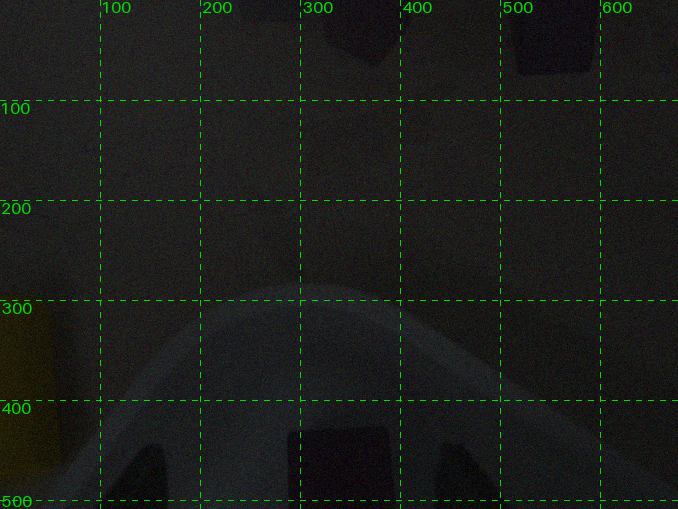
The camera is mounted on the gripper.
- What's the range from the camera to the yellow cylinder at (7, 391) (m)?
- Roughly 0.167 m.
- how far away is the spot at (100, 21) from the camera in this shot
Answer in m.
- The camera is 0.249 m from the spot at (100, 21).
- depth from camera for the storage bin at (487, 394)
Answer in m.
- It's roughly 0.119 m from the lens.
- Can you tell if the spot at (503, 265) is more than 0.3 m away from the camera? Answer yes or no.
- no
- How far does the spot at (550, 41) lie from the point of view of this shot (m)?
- Estimated at 0.210 m.
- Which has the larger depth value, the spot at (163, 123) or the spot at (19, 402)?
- The more distant is the spot at (163, 123).
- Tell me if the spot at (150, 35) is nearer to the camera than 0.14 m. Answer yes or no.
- no
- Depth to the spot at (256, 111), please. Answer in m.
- It's roughly 0.224 m from the lens.
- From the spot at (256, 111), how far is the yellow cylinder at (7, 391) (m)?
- That's roughly 0.139 m.
